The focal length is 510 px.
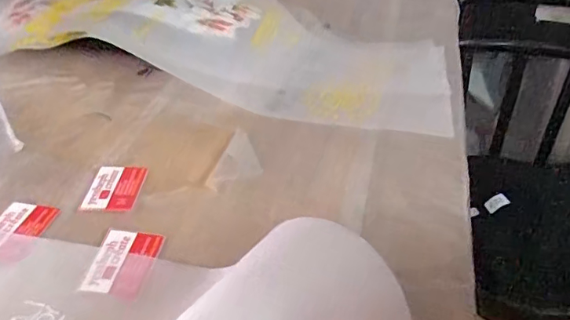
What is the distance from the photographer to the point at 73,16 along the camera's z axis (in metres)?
0.53

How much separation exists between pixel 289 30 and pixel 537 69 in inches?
21.94

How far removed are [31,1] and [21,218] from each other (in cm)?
32.8

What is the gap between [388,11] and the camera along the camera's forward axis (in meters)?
0.69

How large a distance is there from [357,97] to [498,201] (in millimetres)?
433

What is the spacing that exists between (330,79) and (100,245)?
0.29 m

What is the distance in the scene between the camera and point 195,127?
0.45 metres

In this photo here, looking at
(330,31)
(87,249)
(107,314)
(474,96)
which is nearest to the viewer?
(107,314)

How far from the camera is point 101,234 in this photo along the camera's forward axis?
34.2 centimetres

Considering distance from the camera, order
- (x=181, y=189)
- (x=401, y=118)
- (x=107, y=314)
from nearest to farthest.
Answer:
1. (x=107, y=314)
2. (x=181, y=189)
3. (x=401, y=118)

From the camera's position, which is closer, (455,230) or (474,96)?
(455,230)

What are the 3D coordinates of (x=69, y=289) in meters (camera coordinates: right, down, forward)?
(-0.130, 0.078, 0.308)

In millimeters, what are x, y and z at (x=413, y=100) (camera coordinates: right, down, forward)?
(125, -58, 497)

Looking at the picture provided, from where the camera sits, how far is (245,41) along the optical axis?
561 millimetres

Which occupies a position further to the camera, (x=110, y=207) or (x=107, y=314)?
(x=110, y=207)

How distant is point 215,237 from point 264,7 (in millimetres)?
393

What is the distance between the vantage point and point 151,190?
0.38 metres

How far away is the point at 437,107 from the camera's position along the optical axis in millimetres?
490

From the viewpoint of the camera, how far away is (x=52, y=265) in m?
0.32

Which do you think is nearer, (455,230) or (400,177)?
(455,230)

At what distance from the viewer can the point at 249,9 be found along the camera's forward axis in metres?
0.63

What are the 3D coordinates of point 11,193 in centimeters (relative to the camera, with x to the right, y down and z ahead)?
(-20.2, 2.5, 37.6)

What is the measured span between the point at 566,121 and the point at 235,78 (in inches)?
29.06
